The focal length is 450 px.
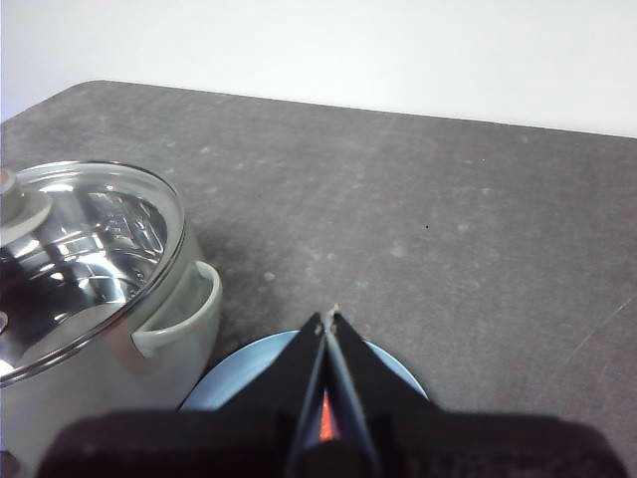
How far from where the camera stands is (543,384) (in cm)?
37.0

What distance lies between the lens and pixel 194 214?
0.573 m

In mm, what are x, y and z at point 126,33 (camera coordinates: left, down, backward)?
(380, -389, -859)

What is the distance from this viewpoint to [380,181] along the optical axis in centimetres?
60.6

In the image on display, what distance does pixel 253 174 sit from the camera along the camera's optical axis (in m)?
0.637

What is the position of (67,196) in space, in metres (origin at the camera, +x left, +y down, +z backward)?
(0.231, -0.037, -0.402)

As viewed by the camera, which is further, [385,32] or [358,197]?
[385,32]

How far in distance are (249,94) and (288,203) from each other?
364 millimetres

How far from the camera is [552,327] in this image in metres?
0.412

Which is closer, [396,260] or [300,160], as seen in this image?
[396,260]

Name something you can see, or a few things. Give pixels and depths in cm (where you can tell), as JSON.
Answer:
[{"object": "blue plate", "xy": [240, 373], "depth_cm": 37.9}, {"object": "pumpkin", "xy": [325, 419]}]

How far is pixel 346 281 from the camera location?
0.471 meters

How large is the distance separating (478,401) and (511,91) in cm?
50.0

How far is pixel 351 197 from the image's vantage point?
0.582m

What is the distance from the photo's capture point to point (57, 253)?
16.37 inches

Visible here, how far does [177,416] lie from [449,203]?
53.6cm

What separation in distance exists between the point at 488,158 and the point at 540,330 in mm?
296

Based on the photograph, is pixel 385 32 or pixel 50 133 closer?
pixel 385 32
